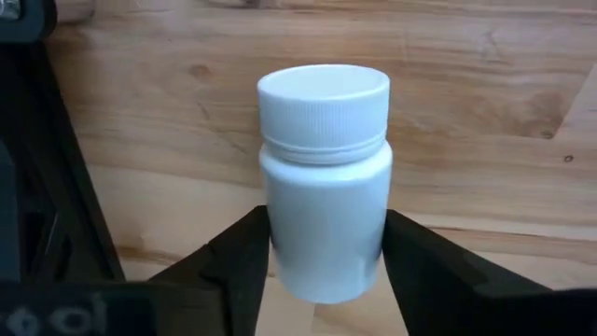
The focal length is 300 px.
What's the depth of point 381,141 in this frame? Roughly 8.3cm.
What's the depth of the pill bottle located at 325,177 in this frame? Roughly 7.8cm.
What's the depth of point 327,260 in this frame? Roughly 9.0cm.
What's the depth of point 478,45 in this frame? Roughly 9.4cm.
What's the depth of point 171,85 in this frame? Roughly 10.9cm.
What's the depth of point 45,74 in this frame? Roughly 10.7cm.
